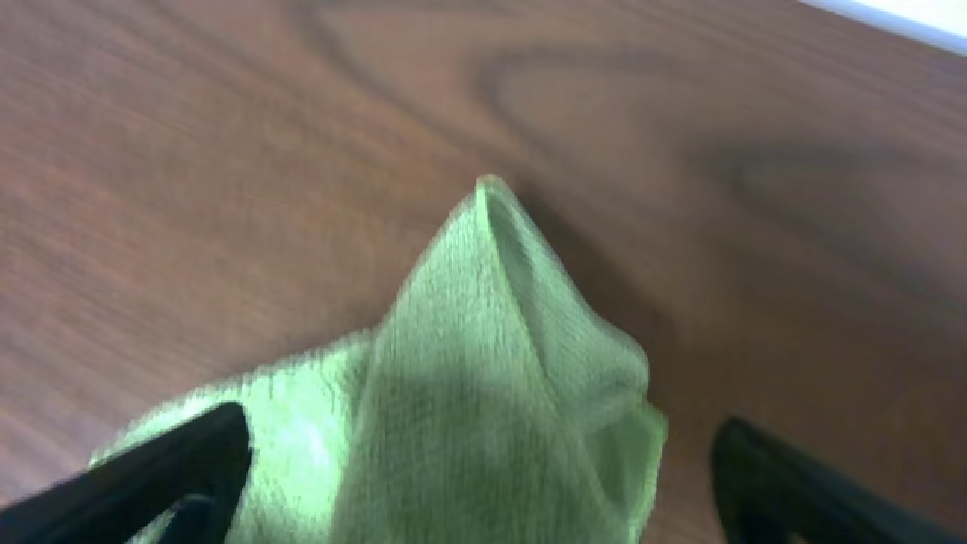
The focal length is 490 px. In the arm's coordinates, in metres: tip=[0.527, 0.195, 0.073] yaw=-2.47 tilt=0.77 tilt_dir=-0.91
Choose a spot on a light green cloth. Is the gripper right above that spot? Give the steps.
Light green cloth: pixel (458, 429)
Where the gripper would land: (477, 446)
Offset right in the image: about -0.007 m
Offset up in the image: about 0.006 m
Image right, in the arm's axes = (cos(yaw), sin(yaw)) = (cos(-2.47), sin(-2.47)) = (-0.783, -0.622)
Image up, in the arm's axes = (-sin(yaw), cos(yaw)) = (0.622, -0.783)
Move = offset right * image right + offset up * image up = -0.007 * (-0.783, -0.622) + 0.006 * (0.622, -0.783) = (0.009, 0.000) m
New position = tip + move = (0.527, 0.195) + (0.009, 0.000) = (0.536, 0.195) m
Distance to move = sqrt(0.009^2 + 0.000^2) = 0.009 m
Lined up (within 0.02 m)? 0.009 < 0.02, so yes
